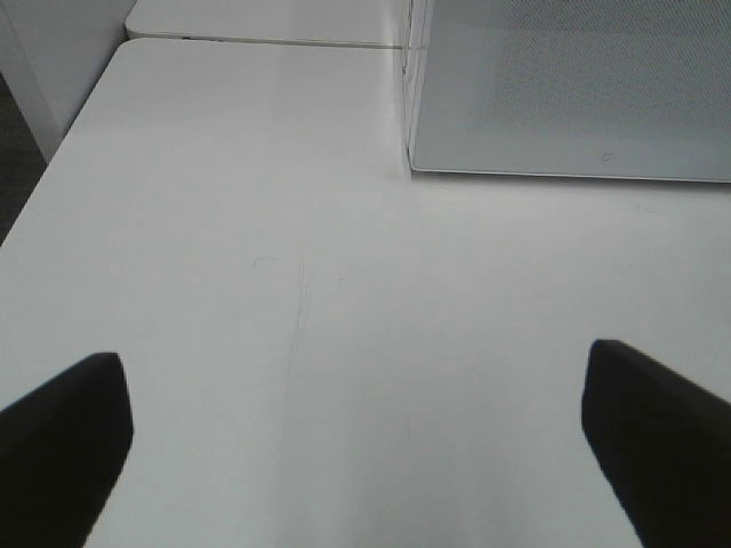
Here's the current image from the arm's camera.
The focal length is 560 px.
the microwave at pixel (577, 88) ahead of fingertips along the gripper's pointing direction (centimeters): 36.4
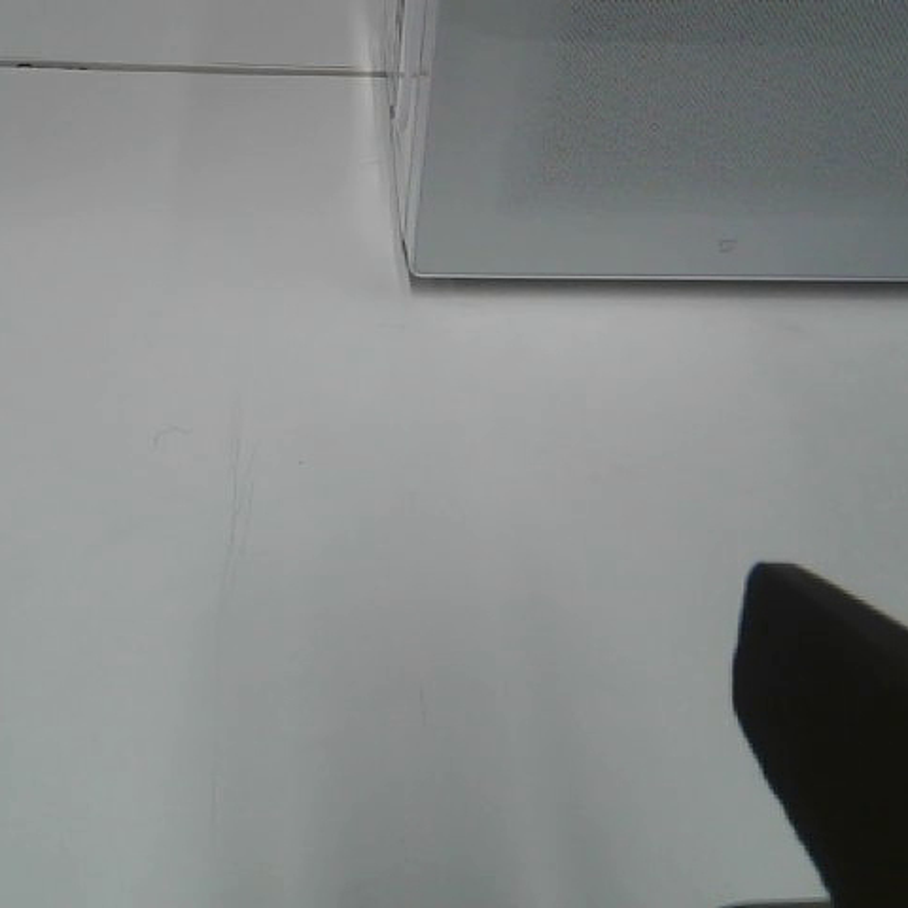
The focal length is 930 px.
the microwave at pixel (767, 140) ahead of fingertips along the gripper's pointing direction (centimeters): 38.9
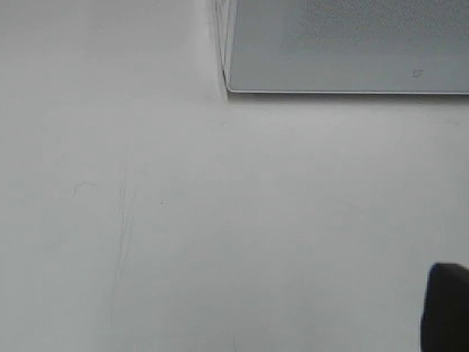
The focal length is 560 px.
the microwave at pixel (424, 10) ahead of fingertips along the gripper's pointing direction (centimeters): 38.9
